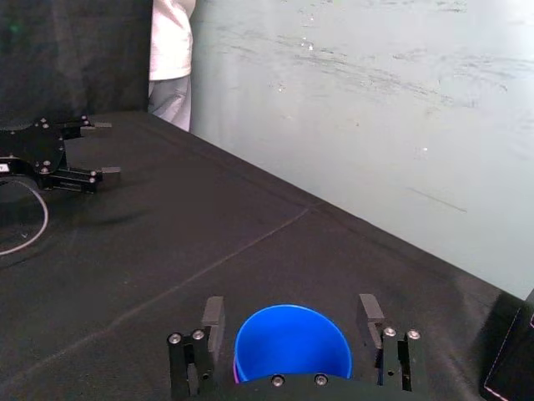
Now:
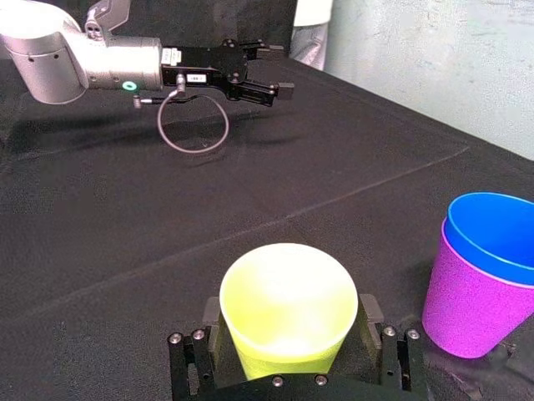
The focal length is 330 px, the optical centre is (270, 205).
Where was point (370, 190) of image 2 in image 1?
[211, 273]
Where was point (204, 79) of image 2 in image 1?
[5, 169]
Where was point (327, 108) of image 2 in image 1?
[179, 173]
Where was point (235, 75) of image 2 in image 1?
[46, 164]
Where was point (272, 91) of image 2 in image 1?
[93, 179]
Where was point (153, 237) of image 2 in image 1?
out of view
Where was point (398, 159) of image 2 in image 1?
[242, 230]
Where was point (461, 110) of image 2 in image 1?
[314, 159]
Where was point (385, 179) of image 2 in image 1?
[227, 256]
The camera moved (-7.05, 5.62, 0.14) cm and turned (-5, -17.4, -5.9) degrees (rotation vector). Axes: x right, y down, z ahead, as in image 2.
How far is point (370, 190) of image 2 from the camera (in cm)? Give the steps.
In image 1: (211, 273)
Lens distortion: small
Without the rotation = (211, 273) rotated by (5, 17.4, 5.9) degrees = (307, 242)
Disparity in x = 307 − 370 = -63 px
Pixels from centre = 307 − 270 = 37 px
Depth = (focal length × move right − pixels from centre × move ahead) / disparity = (330 × (-7.05) − 37 × 0.14) / (-63) = (-2326.5 − 5.18) / (-63) = -2331.68 / (-63) = 37.0 cm
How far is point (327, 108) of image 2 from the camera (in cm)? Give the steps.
In image 1: (179, 173)
Lens distortion: small
Without the rotation = (179, 173) rotated by (5, 17.4, 5.9) degrees = (286, 141)
Disparity in x = 286 − 327 = -41 px
Pixels from centre = 286 − 270 = 16 px
Depth = (focal length × move right − pixels from centre × move ahead) / disparity = (330 × (-7.05) − 16 × 0.14) / (-41) = (-2326.5 − 2.24) / (-41) = -2328.74 / (-41) = 56.8 cm
